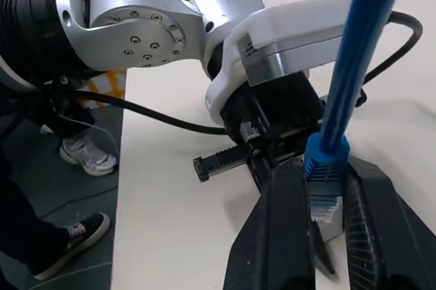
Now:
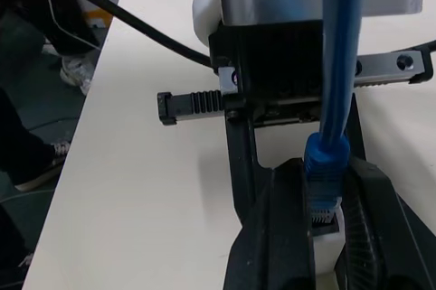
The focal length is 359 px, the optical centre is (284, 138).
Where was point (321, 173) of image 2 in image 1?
on the gripper
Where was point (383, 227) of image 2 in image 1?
on the gripper
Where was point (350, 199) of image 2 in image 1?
on the gripper
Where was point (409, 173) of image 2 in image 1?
hidden
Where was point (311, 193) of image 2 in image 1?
on the gripper
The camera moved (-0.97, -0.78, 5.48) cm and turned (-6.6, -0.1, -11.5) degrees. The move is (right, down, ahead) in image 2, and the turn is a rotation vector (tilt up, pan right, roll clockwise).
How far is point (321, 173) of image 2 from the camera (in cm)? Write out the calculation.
Match in image 1: it moves with the camera, so can't triangulate
Depth by eye ≈ 8.7 cm
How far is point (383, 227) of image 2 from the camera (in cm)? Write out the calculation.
Match in image 1: it moves with the camera, so can't triangulate
Depth by eye ≈ 6.7 cm
